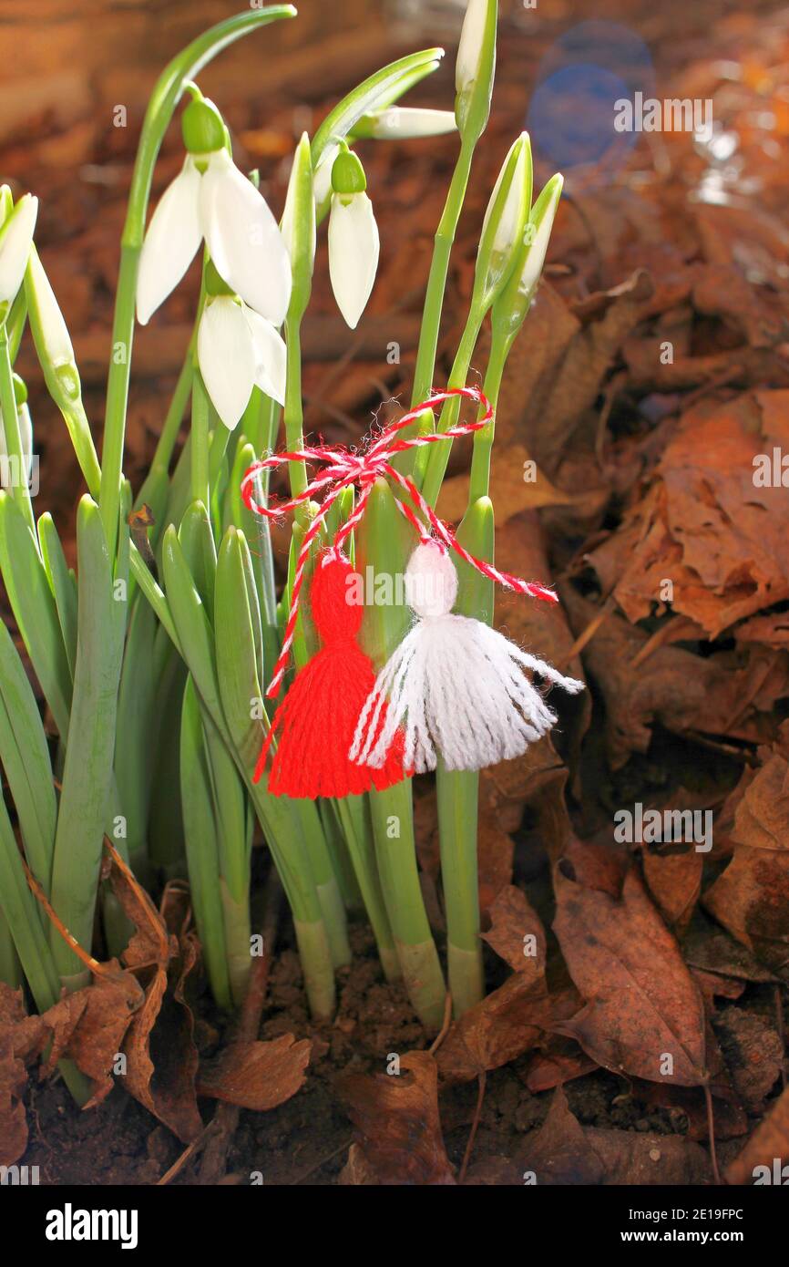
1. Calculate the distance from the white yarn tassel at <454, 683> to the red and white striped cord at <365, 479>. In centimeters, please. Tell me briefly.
My estimate is 3.0 centimetres.
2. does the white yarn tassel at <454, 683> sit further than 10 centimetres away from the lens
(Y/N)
Y
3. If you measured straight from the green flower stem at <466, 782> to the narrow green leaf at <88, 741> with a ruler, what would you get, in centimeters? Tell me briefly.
About 5.3 centimetres apart.
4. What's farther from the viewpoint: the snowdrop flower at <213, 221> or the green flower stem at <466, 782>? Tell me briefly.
I'd go with the green flower stem.
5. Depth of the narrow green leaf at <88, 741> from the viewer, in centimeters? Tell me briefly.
About 23.7 centimetres.
